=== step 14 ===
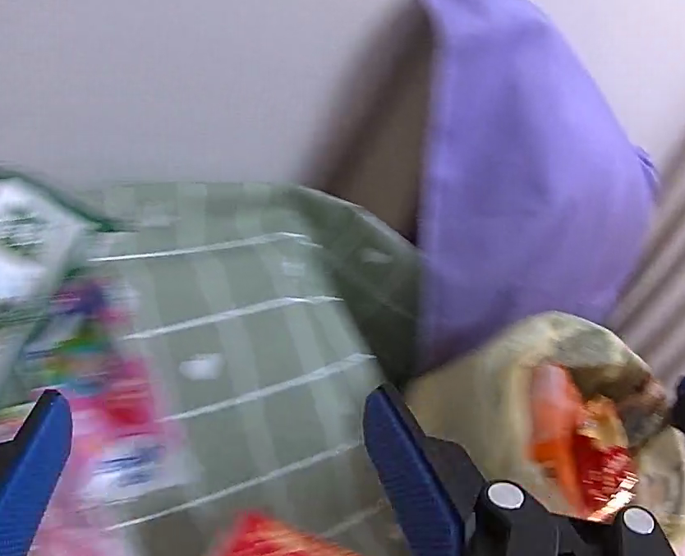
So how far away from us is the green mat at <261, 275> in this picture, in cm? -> 32.7 cm
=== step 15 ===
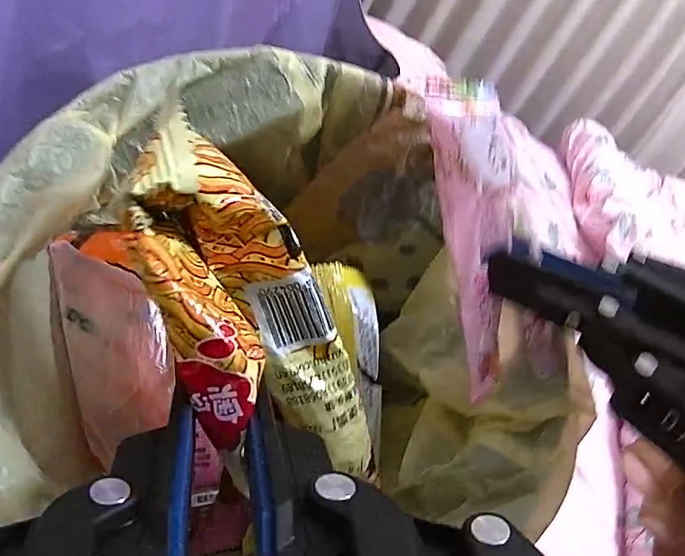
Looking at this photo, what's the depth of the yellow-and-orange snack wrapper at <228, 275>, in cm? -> 11.6 cm
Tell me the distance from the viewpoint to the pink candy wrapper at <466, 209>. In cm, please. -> 17.0 cm
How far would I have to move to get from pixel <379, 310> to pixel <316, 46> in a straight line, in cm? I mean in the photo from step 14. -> 21.0 cm
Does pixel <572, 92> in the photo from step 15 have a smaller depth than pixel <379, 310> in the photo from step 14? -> no
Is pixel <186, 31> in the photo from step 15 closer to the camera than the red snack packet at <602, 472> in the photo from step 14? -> yes
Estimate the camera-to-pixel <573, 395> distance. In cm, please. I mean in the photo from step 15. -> 18.0 cm
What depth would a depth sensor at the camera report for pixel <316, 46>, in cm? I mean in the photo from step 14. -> 30.5 cm
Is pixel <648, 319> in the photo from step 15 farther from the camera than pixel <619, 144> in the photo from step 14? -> no
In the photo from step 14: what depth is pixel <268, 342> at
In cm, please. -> 31.0 cm
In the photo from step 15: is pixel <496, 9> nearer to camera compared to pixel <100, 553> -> no
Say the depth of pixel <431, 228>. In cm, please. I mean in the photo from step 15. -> 21.9 cm
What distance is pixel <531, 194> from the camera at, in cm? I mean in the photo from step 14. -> 38.6 cm
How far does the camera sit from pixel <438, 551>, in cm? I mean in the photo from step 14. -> 7.7 cm
